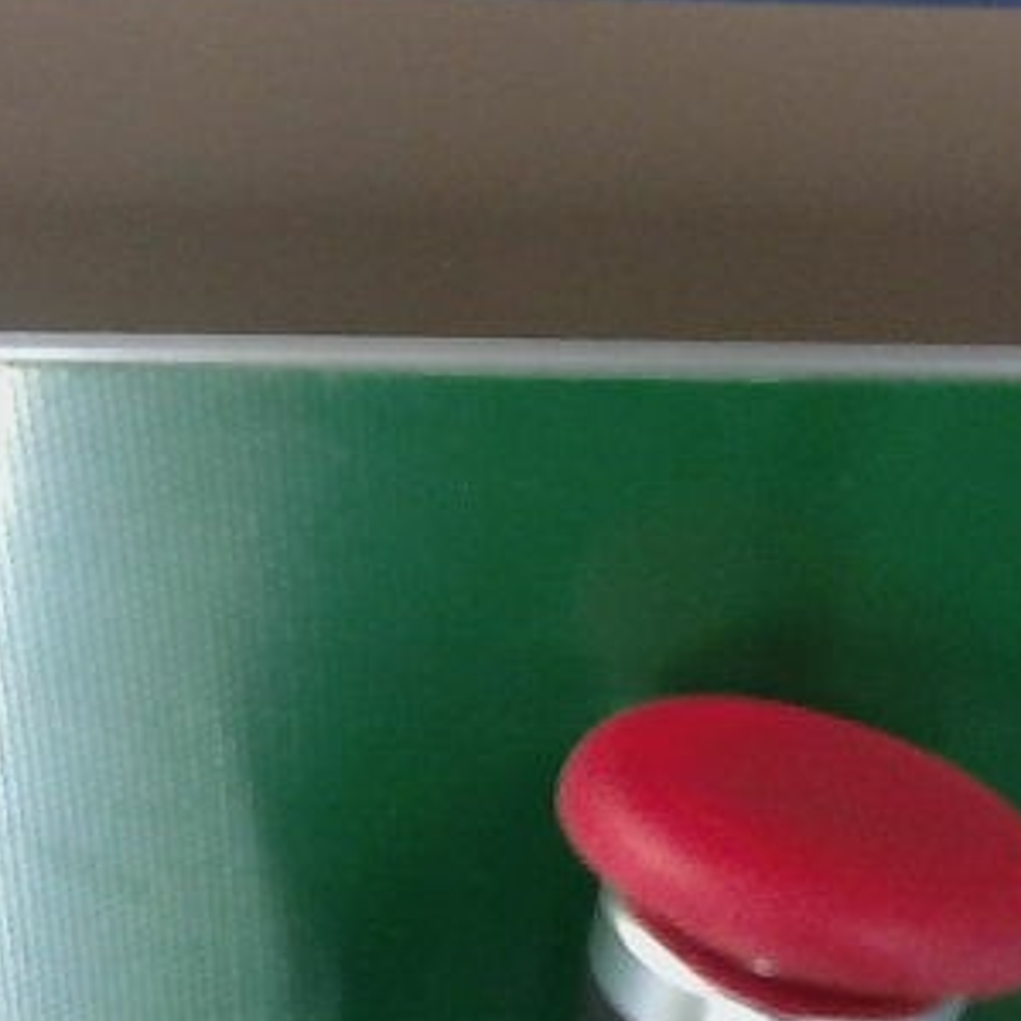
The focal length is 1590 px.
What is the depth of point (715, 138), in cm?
19.0
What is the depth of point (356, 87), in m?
0.188
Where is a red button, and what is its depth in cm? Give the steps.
Position in the image: (800, 848)
Edge pixels: (745, 993), (875, 733)
Span in pixels = sqrt((875 - 745)^2 + (993 - 733)^2) = 291 px
True span ≈ 2.4 cm
Distance = focal length * true span / span in pixels = 1590 * 2.4 / 291 = 13.1 cm
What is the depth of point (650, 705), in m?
0.133
